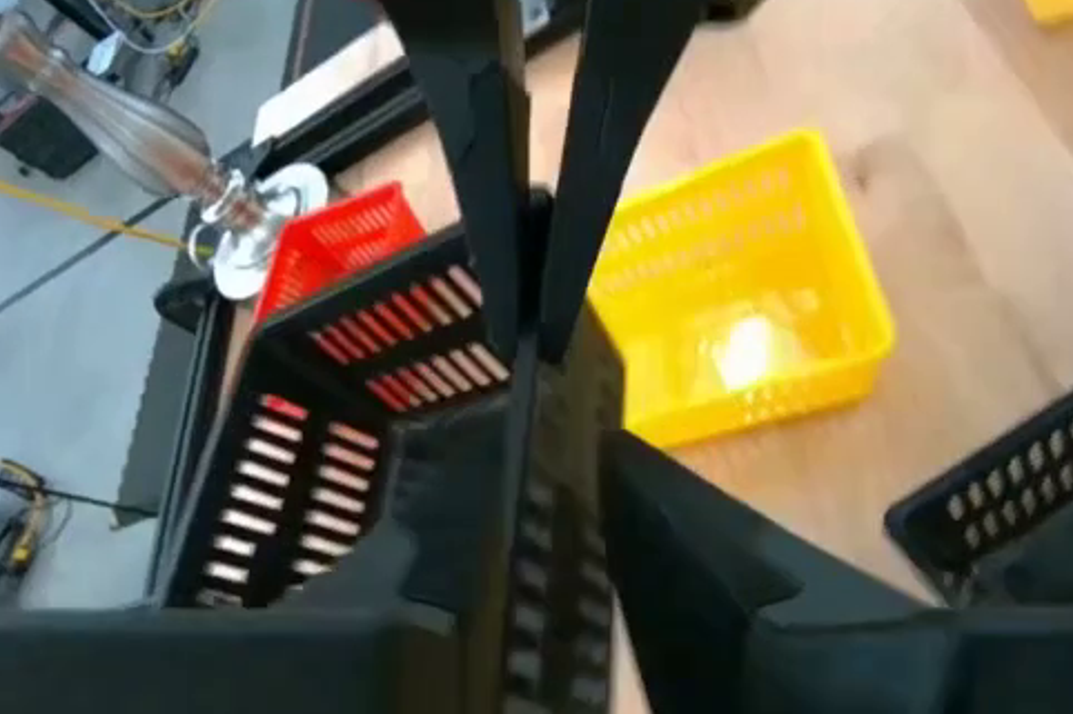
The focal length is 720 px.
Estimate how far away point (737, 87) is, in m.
0.407
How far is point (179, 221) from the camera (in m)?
2.911
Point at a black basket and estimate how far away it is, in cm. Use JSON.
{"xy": [1047, 523], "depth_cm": 23.9}
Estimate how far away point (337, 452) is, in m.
0.208
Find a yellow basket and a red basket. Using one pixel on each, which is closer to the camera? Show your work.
Yellow basket: pixel (735, 294), depth: about 34.4 cm
Red basket: pixel (359, 230), depth: about 49.6 cm
Depths: 34.4 < 49.6
Closer to the camera: yellow basket
